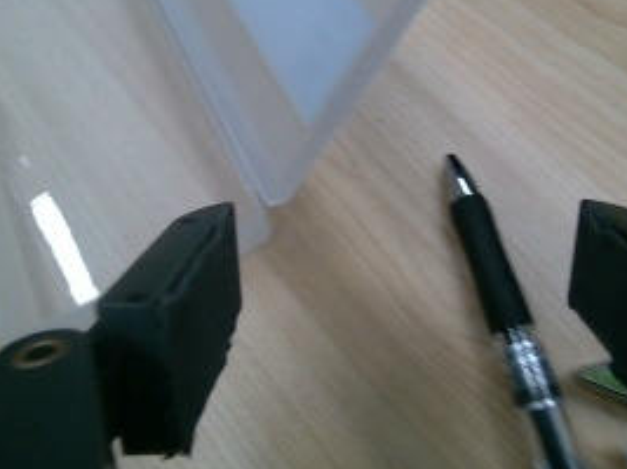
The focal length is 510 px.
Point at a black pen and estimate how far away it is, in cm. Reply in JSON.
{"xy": [506, 308], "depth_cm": 13.3}
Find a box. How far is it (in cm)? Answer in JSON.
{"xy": [156, 48], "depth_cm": 18.0}
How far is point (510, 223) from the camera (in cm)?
15.1
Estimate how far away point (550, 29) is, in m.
0.181
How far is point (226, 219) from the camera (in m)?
0.090
